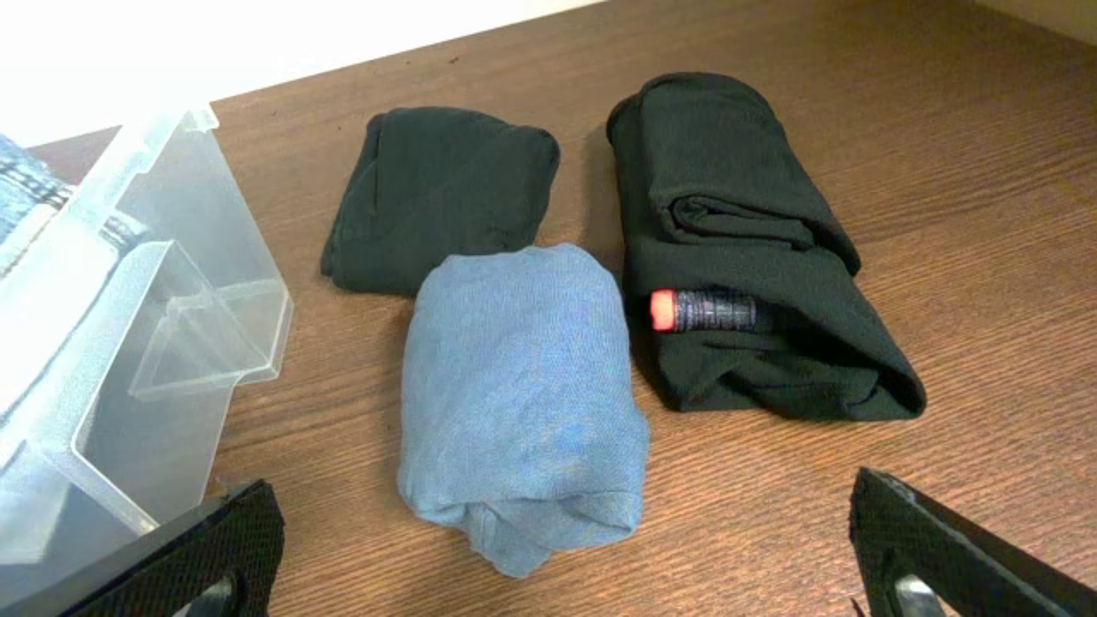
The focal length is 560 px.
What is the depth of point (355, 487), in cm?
24.4
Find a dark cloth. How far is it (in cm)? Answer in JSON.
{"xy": [729, 223], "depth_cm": 25.9}
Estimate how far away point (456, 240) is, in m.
0.292
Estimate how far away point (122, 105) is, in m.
0.516
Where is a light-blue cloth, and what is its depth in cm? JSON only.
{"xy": [523, 448], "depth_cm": 18.3}
